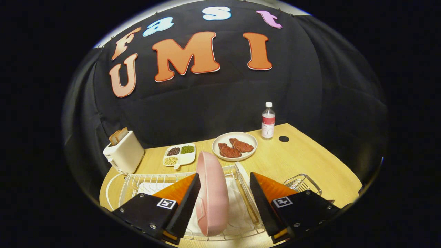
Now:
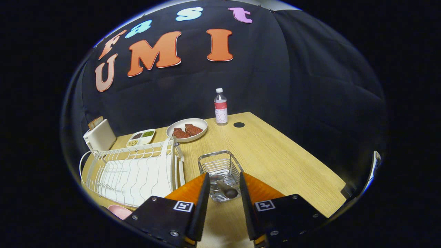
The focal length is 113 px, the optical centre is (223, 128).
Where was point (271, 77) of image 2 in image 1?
[306, 88]
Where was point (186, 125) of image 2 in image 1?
[232, 140]
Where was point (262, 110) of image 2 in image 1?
[297, 121]
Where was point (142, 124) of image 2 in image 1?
[175, 136]
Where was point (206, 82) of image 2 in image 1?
[246, 92]
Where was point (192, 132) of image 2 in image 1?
[242, 149]
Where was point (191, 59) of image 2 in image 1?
[229, 65]
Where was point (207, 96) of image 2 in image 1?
[249, 107]
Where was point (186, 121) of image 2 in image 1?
[229, 135]
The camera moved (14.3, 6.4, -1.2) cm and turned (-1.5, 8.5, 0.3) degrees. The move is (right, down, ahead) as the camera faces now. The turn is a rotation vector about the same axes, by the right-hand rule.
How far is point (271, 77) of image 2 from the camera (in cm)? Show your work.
Match in image 1: (306, 88)
Lens distortion: too large to triangulate
Depth by eye ≈ 63.9 cm
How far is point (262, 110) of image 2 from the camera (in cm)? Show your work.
Match in image 1: (297, 121)
Lens distortion: too large to triangulate
Depth by eye ≈ 76.8 cm
